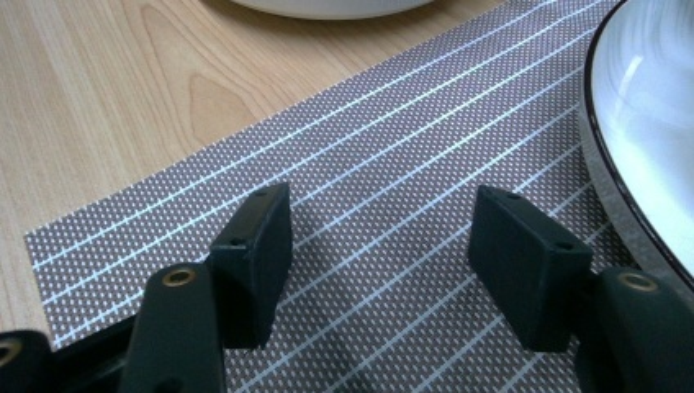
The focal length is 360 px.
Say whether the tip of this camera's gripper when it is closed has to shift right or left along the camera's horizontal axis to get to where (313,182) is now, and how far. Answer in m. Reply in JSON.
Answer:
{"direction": "left", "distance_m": 0.020}

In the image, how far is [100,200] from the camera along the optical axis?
0.383 ft

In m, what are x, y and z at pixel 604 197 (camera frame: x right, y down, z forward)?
(0.065, 0.000, 0.089)

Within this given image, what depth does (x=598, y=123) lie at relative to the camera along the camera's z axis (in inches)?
3.59

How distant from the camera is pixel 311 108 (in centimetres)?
13.8

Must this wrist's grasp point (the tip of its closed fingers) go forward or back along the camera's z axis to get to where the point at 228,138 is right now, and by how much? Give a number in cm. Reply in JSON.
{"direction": "forward", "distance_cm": 1.8}

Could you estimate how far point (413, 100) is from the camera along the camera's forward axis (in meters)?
0.140

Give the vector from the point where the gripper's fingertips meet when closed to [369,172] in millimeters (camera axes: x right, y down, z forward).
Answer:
(-1, -15, 10)

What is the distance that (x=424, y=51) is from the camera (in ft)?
0.510

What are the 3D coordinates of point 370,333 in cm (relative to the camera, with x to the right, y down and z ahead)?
(0.7, 3.7, 9.6)

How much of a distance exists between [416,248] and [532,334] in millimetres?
47

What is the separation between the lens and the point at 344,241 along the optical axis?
11.0 cm

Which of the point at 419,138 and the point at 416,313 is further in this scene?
the point at 419,138

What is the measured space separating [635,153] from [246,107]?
13.7cm

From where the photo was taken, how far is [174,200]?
11.7cm

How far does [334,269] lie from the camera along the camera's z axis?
10.5cm

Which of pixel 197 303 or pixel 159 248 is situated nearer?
pixel 197 303

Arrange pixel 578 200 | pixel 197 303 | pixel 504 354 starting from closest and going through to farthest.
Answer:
pixel 197 303 < pixel 504 354 < pixel 578 200

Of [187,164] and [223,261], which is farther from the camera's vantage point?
[187,164]

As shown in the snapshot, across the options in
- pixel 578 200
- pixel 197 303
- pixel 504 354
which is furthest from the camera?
pixel 578 200

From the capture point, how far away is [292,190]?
11.9cm

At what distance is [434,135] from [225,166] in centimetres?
7.6

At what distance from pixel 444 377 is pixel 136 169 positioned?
0.117m

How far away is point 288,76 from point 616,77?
12.2cm

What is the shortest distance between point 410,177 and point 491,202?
43 mm

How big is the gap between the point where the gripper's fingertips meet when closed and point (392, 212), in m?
0.007

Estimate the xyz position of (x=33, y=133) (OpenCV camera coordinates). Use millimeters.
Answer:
(-116, -23, 131)
